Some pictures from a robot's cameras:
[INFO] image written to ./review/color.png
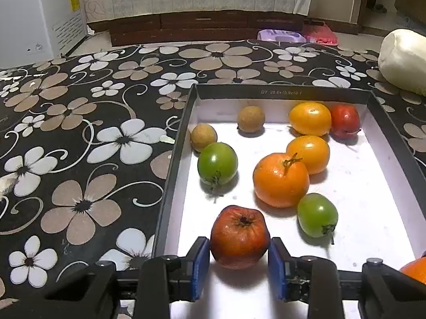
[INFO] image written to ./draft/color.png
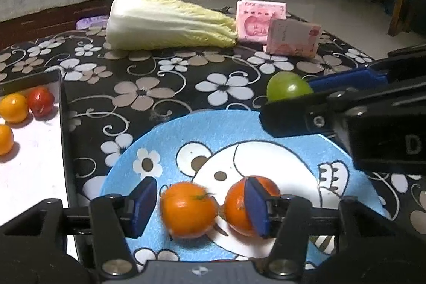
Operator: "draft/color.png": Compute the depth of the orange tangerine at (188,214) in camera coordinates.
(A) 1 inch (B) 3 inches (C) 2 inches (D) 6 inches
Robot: (D)
